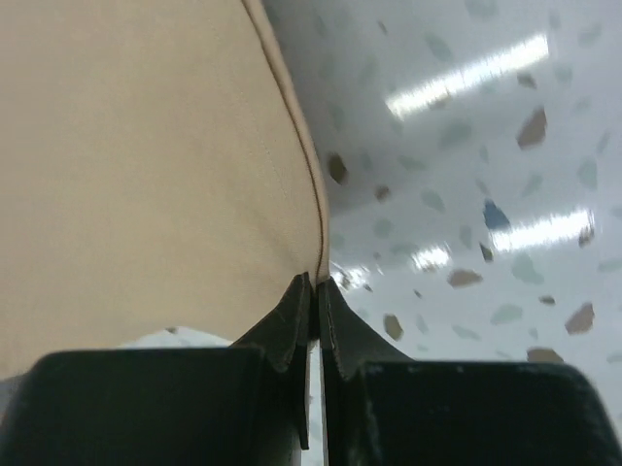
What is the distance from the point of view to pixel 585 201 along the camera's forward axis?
0.216m

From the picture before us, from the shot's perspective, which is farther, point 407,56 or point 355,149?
point 355,149

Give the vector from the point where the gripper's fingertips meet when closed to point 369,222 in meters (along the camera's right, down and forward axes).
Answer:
(0.036, -0.029, 0.111)

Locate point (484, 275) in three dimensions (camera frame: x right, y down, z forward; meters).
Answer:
(0.107, 0.023, 0.246)

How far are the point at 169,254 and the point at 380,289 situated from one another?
0.143m

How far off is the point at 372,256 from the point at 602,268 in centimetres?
13.7

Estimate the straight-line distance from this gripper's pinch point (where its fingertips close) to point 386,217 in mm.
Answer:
121

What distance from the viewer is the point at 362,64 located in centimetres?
23.4

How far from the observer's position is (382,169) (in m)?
0.248

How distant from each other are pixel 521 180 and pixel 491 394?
0.224 metres

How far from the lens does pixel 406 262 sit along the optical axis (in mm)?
260

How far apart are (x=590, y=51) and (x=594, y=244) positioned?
10.5cm

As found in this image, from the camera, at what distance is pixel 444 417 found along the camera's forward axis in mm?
30

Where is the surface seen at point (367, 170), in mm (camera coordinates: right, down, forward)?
(32, -45, 251)

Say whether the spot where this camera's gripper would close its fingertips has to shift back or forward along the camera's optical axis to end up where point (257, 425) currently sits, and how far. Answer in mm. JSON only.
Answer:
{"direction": "back", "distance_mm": 110}

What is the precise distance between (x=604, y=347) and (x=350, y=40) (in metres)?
0.246

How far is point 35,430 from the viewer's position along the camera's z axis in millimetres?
29

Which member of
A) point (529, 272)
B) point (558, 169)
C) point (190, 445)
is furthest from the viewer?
point (529, 272)

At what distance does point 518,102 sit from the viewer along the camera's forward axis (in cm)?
21.3

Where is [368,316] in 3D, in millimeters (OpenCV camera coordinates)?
(37, 57, 281)

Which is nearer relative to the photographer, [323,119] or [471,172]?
[471,172]

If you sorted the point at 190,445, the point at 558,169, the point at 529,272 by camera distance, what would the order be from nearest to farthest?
the point at 190,445
the point at 558,169
the point at 529,272

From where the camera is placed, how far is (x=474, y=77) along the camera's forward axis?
21.6cm

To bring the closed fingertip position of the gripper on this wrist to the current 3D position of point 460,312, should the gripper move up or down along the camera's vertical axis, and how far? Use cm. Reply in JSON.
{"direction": "down", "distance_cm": 3.2}

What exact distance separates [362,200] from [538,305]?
0.130m

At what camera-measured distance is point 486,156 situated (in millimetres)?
226
